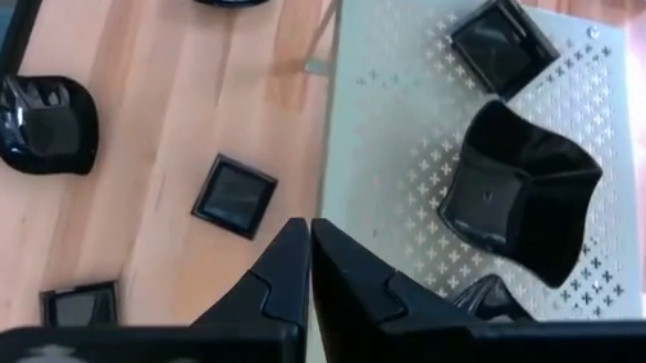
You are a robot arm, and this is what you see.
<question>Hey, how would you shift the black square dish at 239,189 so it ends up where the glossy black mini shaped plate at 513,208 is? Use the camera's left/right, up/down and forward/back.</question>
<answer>right 19.1 cm, then down 0.8 cm, then back 11.7 cm</answer>
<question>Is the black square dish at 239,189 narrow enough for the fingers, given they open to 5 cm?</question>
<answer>no</answer>
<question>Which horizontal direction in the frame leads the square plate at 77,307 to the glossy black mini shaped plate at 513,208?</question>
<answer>right</answer>
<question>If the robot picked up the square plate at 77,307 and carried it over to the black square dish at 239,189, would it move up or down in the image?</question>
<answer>up</answer>
